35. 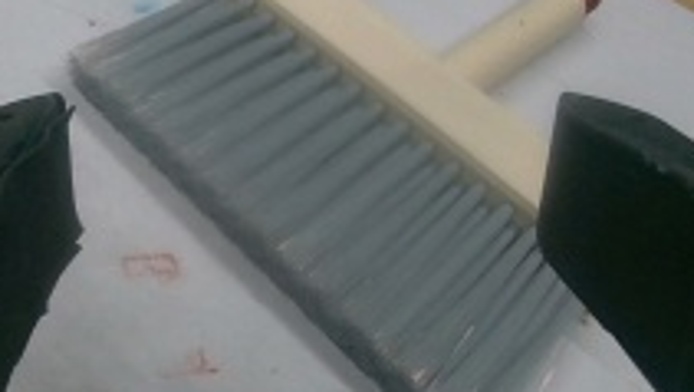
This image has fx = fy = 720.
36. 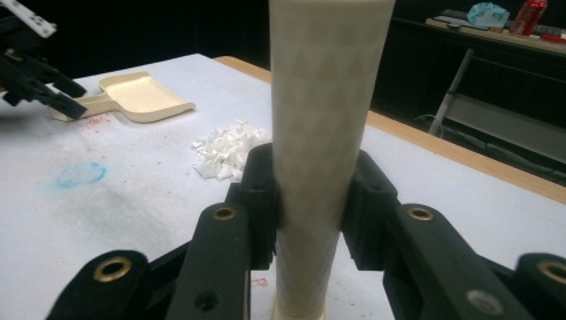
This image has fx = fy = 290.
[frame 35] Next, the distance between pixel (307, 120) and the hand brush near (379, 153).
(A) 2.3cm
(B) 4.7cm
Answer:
(A) 2.3cm
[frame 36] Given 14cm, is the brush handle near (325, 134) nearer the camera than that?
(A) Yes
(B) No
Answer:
(A) Yes
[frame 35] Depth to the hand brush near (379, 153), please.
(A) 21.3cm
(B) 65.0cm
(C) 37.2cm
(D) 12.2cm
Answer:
(A) 21.3cm
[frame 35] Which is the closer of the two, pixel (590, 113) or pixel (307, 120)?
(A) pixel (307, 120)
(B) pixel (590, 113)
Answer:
(B) pixel (590, 113)
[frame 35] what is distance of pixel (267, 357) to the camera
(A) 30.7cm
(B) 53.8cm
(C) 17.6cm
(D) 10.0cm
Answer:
(C) 17.6cm
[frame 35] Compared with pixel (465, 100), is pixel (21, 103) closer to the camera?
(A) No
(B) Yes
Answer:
(B) Yes
